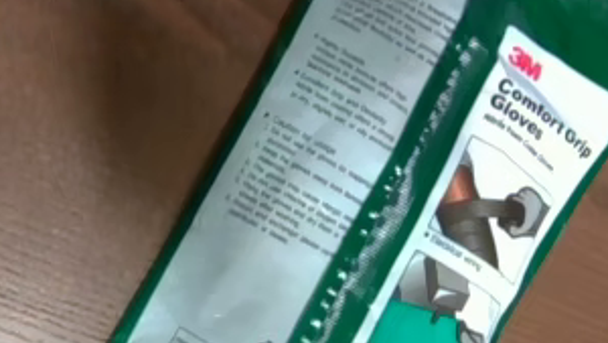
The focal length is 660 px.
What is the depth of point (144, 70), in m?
0.235
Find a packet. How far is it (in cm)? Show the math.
Location: (477, 39)
Opposite edges: (206, 176), (496, 338)
Apparent span = sqrt((496 - 206)**2 + (338 - 176)**2) = 332 px
Real span ~ 12.3 cm
Distance = focal length * real span / apparent span = 660 * 12.3 / 332 = 24.5 cm
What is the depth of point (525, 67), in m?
0.247
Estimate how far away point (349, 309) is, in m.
0.230
